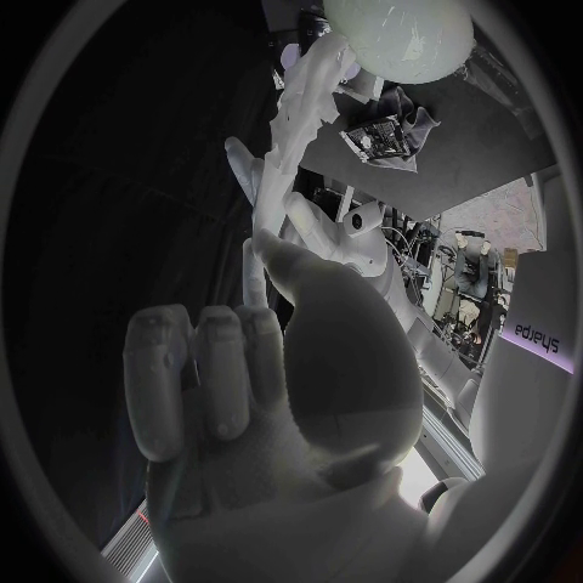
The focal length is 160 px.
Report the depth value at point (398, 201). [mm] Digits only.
527
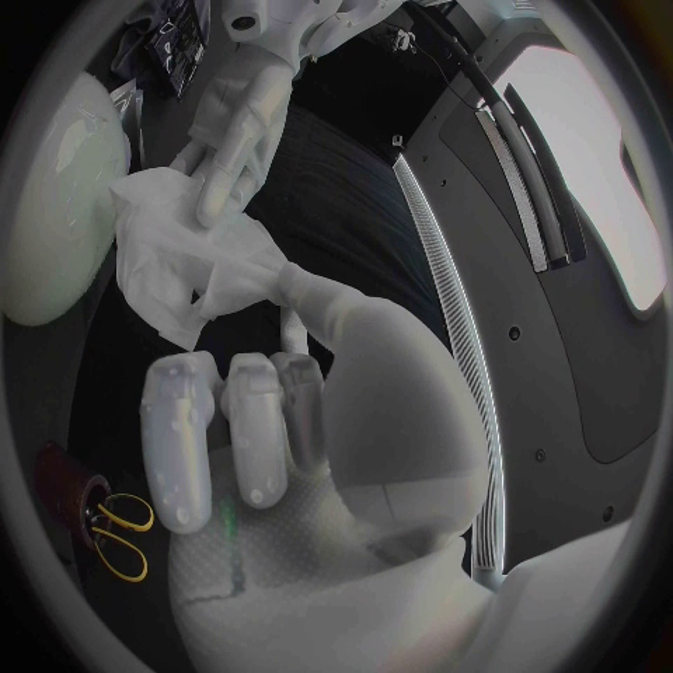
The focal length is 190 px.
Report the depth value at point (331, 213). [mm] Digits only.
1027
